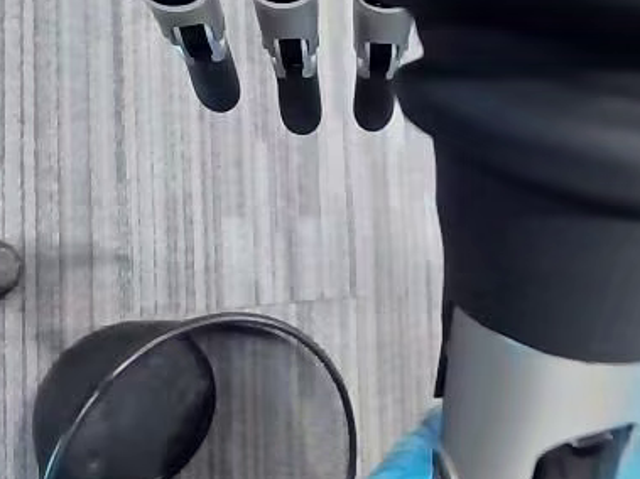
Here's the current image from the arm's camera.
The range from the camera to pixel (x=44, y=134) is fifty-four centimetres.
From the viewpoint of this photo, pixel (x=365, y=387) is seventy-one centimetres away.
Between pixel (x=12, y=189) and pixel (x=281, y=365), the object deeper in the scene is pixel (x=281, y=365).
Pixel (x=309, y=302) appears at a camera distance of sixty-seven centimetres.
